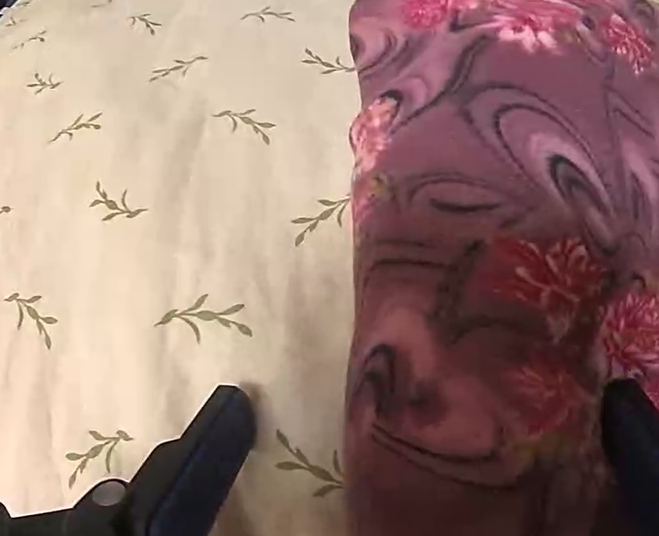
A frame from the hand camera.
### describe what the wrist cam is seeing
Cream fabric with small green leaf sprigs fills the left side. On the right is a mauve, soft-looking item with dark swirls and pink and red flowers, partly in shadow. Two dark gripper fingers reach in from the bottom.

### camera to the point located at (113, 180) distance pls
About 15.4 centimetres.

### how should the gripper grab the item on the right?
Gently pinch a loose edge or fold

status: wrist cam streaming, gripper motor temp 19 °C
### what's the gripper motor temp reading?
19 °C

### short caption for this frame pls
Gripper over two patterned fabrics

